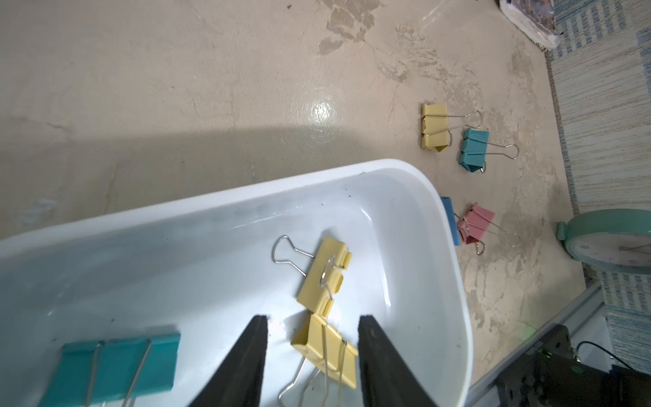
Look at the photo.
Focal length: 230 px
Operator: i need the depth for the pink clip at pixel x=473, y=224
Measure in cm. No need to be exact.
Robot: 29 cm.
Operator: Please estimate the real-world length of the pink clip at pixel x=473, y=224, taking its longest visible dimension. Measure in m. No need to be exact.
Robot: 0.05 m.
